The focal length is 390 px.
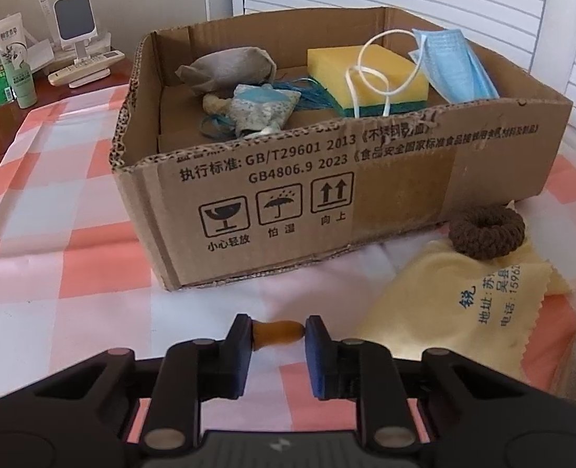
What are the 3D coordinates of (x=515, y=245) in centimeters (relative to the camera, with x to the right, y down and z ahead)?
(11.8, 0.6, 17.8)

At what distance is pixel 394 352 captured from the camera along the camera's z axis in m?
0.155

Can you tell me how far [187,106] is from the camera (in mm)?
306

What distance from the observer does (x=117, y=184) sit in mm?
138

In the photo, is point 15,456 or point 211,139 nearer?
point 15,456

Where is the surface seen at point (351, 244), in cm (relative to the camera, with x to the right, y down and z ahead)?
(3.3, 0.5, 20.0)

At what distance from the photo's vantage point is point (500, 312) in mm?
146

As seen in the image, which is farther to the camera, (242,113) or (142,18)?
(142,18)

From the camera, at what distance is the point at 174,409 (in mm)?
68

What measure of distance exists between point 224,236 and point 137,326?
6.3 centimetres

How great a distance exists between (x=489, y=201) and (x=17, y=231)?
30.2 cm

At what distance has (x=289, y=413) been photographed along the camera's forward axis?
0.146 metres

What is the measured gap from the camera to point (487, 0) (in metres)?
0.398

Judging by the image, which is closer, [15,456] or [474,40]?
[15,456]

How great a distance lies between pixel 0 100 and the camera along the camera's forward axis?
507mm

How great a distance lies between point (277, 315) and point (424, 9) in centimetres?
52.4

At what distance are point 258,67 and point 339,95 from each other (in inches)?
2.47

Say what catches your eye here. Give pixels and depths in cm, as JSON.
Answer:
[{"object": "patterned sachet", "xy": [263, 110], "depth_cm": 23.4}, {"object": "yellow sponge", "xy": [366, 76], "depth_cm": 25.1}, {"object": "blue face mask", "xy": [455, 63], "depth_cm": 18.4}, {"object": "cardboard box", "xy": [337, 194], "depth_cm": 17.3}]
